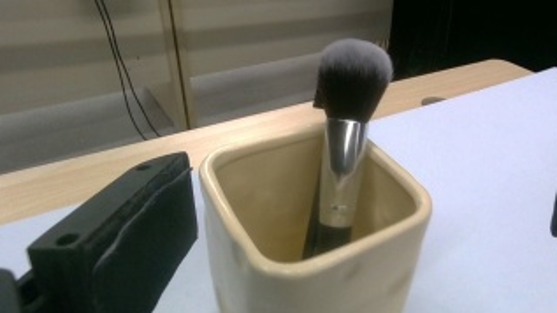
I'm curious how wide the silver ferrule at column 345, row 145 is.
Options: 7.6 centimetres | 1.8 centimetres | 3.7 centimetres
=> 1.8 centimetres
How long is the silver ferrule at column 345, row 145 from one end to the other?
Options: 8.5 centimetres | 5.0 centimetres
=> 5.0 centimetres
